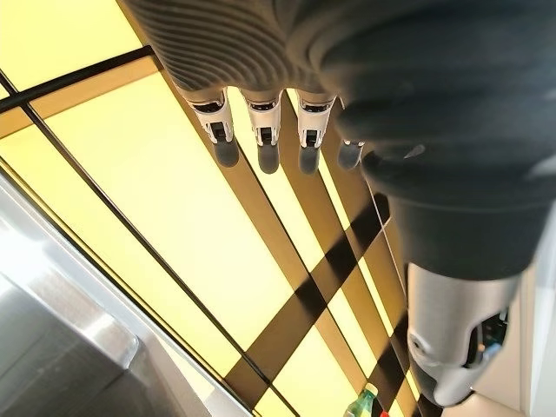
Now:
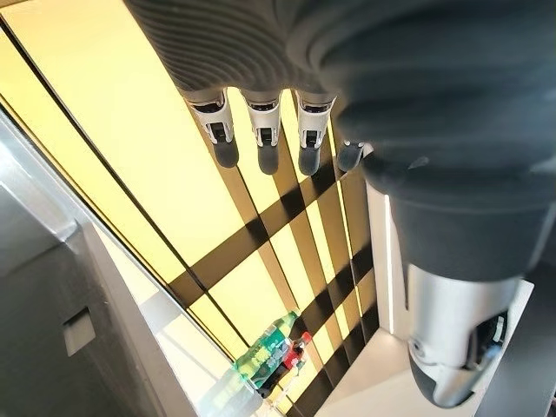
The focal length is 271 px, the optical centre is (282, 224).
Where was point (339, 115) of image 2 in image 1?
on the gripper
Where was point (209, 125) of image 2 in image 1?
on the gripper
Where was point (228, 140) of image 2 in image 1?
on the gripper
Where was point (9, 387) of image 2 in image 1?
out of view
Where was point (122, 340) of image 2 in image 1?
out of view
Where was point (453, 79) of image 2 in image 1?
on the gripper
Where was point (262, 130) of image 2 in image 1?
on the gripper
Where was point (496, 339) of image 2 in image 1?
on the gripper
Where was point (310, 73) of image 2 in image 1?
on the gripper
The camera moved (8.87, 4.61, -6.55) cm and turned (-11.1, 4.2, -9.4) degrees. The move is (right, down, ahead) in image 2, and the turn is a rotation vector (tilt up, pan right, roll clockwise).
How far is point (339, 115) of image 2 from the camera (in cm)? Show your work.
In image 1: it moves with the camera, so can't triangulate
Estimated depth ≈ 5.9 cm
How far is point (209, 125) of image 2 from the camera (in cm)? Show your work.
In image 1: it moves with the camera, so can't triangulate
Estimated depth ≈ 13.6 cm
